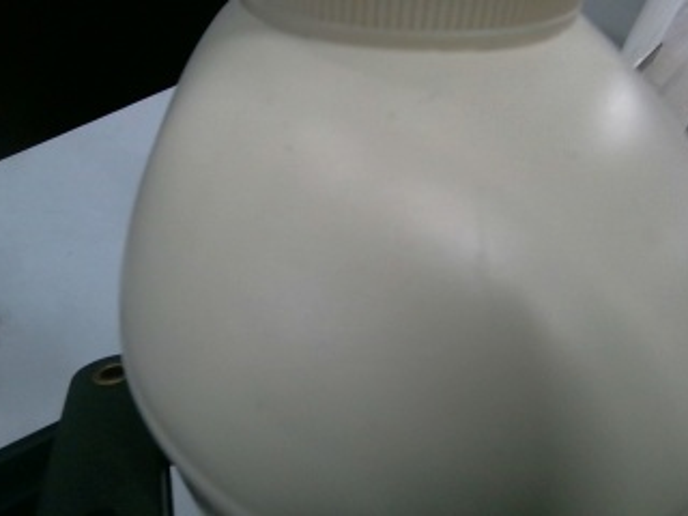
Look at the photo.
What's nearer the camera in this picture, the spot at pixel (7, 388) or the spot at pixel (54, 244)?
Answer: spot at pixel (7, 388)
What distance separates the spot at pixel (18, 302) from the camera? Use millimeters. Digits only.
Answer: 331
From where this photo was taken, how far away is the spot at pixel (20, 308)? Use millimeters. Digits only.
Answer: 328
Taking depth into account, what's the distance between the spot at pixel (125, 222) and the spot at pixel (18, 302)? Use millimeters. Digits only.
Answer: 100
